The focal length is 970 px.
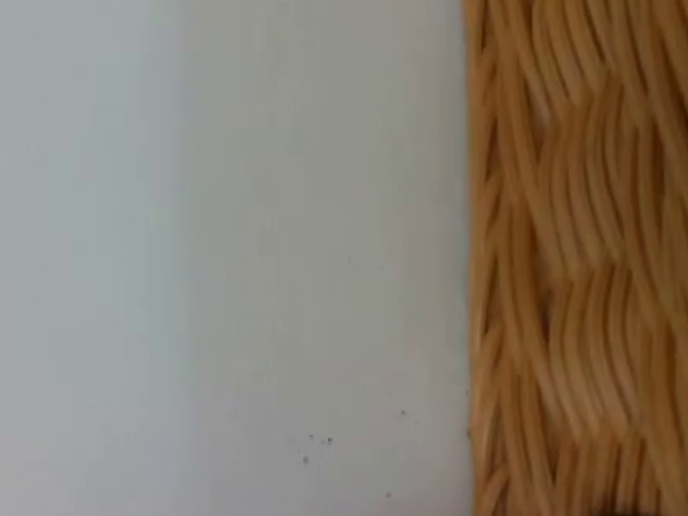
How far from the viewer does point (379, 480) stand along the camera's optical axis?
15.7cm

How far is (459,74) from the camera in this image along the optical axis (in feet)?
0.590

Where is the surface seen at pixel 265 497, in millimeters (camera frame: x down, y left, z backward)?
(36, 12, -147)

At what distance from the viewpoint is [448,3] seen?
0.182 meters

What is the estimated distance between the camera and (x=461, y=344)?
168 mm

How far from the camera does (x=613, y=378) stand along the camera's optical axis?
0.130 m

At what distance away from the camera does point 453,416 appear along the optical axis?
167 mm

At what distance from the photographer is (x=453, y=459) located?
0.166m

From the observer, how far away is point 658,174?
130 millimetres

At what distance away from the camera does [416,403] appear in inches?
6.39
